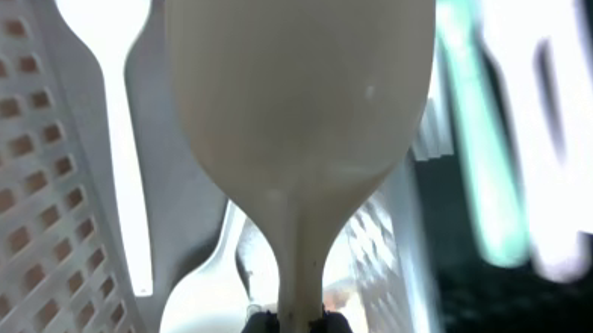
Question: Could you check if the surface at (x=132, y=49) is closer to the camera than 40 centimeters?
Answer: yes

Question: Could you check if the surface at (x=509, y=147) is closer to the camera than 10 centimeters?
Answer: no

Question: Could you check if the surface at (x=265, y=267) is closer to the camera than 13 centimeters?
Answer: no

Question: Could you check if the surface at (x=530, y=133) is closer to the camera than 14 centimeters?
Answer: no

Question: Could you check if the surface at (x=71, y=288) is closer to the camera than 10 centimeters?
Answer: no

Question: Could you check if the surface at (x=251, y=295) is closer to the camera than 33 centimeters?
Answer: yes

